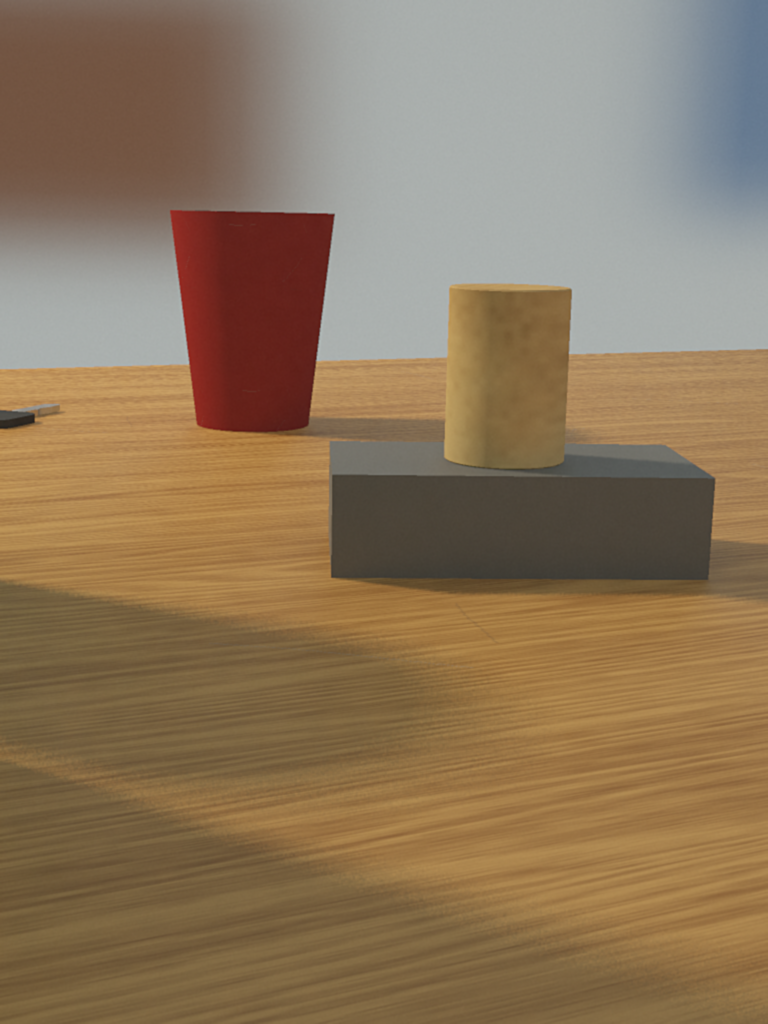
Measured across, the cup at (x=252, y=313) comes to 2.1 in.
Width-wise, the cylinder at (x=507, y=375) comes in at 1.2 in.
A ruler laid along the cylinder at (x=507, y=375) would read about 1.8 in.
The overall length of the cup at (x=252, y=313) works out to 3.3 in.
The Euclidean distance from the block at (x=518, y=515) to the cup at (x=252, y=313) measures 9.1 in.
